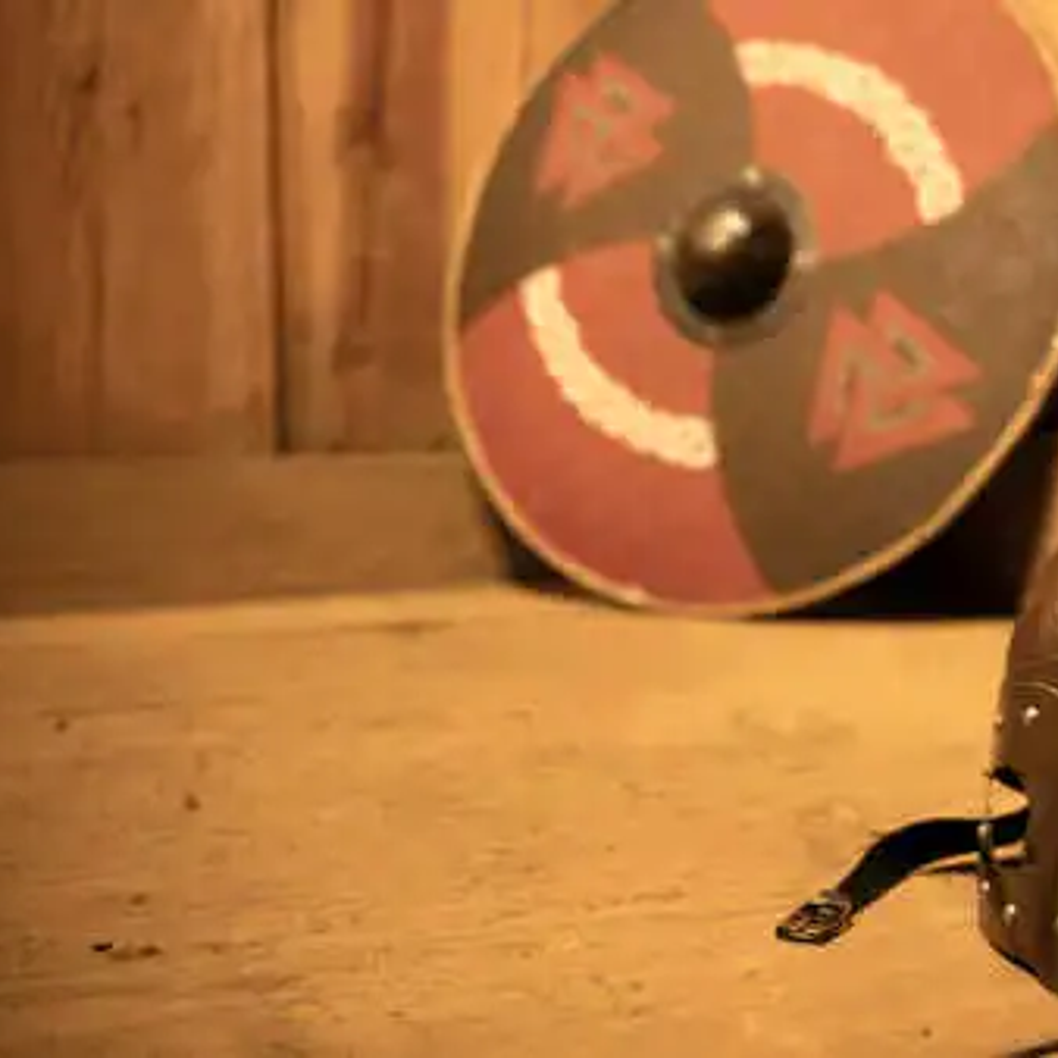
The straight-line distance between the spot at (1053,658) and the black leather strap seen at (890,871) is 0.134 meters.
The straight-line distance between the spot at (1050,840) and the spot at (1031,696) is 0.064 meters.
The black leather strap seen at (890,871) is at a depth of 1.035 meters.
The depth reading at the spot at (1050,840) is 0.917 meters.
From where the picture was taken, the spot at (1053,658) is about 0.958 meters away.
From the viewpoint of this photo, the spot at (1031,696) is 0.958 meters away.
